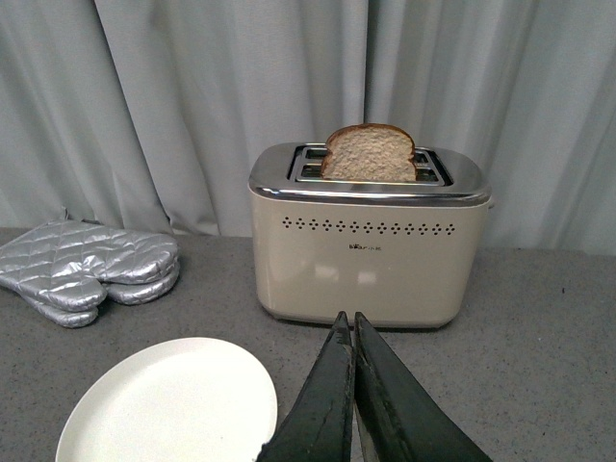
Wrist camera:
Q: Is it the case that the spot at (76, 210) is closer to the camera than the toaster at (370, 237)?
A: nope
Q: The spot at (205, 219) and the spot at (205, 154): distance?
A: About 0.108 metres, straight-line.
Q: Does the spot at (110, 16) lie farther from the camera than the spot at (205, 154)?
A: nope
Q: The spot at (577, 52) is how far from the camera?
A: It's roughly 0.490 metres from the lens.
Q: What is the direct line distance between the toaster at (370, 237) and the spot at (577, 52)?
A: Somewhere around 0.385 metres.
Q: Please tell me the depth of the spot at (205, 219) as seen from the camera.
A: 0.643 metres.
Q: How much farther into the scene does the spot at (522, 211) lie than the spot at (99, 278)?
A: The gap is 0.112 metres.
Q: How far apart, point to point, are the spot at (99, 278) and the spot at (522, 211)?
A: I'd say 0.635 metres.
